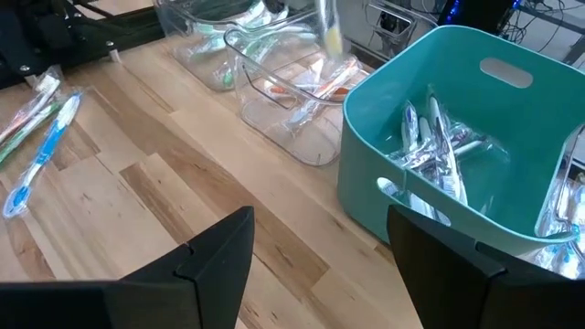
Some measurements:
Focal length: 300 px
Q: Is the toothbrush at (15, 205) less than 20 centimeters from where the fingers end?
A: nope
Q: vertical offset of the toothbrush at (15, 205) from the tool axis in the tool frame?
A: 7.8 centimeters down
